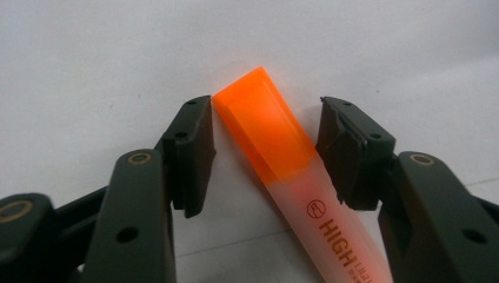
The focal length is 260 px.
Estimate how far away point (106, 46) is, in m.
0.102
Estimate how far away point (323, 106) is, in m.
0.091
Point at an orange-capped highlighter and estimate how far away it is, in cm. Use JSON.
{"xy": [252, 109], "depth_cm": 9.2}
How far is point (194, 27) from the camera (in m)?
0.103
